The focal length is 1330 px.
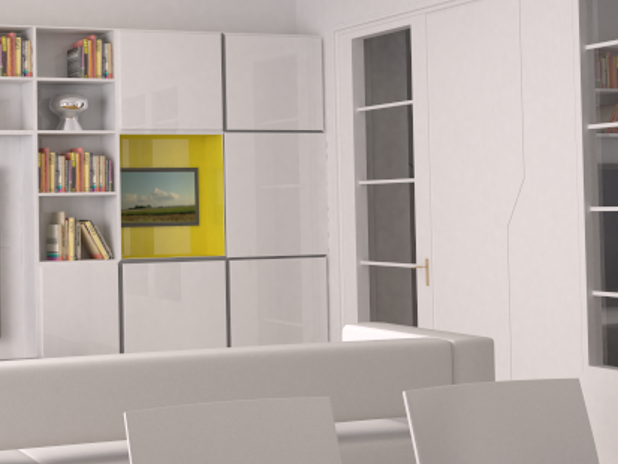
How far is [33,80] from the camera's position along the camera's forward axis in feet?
26.3

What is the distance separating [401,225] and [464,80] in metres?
1.73

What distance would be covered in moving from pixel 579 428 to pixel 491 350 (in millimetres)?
1759

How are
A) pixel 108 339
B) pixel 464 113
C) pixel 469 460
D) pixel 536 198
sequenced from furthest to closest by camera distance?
pixel 108 339
pixel 464 113
pixel 536 198
pixel 469 460

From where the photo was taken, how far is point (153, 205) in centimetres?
870

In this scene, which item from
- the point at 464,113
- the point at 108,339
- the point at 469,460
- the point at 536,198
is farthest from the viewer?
the point at 108,339

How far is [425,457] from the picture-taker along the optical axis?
298cm

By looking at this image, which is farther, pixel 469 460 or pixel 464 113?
pixel 464 113

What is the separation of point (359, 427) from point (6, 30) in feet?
13.9

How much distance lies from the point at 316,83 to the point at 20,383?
5.14m

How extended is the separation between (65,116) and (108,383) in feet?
14.0

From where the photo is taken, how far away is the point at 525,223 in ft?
23.5

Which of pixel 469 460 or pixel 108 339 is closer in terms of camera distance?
pixel 469 460

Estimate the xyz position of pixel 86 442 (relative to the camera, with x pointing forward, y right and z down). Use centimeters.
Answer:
(423, -71, 67)

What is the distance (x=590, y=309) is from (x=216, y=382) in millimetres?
2876

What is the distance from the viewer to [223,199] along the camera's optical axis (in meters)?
8.65

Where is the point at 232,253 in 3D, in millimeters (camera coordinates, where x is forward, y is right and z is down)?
(8665, -498, 141)

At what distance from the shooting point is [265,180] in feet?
28.8

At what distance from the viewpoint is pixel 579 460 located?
3.17 meters

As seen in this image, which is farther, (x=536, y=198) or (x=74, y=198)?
(x=74, y=198)

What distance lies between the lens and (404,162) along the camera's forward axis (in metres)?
9.10

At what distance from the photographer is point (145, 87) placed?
836 cm

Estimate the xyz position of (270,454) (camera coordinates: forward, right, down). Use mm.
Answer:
(2843, -85, 468)
